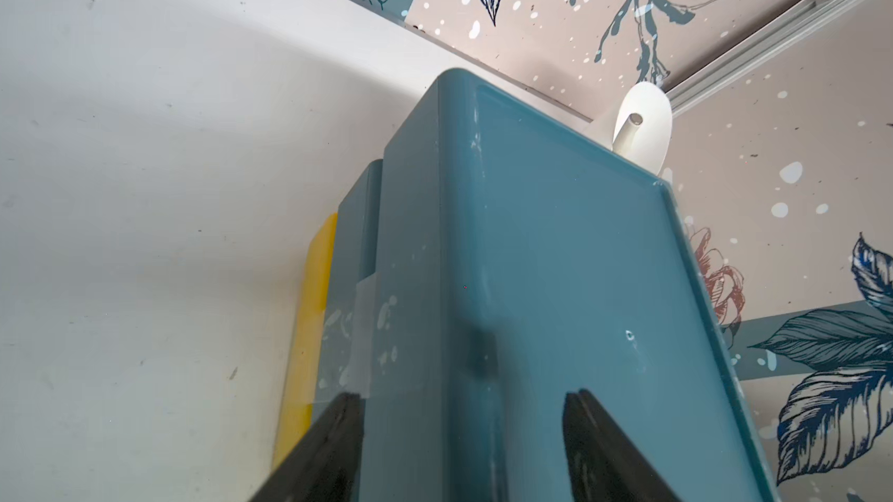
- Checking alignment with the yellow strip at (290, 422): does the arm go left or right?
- The yellow strip at (290, 422) is positioned to the gripper's left.
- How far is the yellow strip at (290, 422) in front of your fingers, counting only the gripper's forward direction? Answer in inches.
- The approach depth from the fingertips to the yellow strip at (290, 422) is about 3.1in.
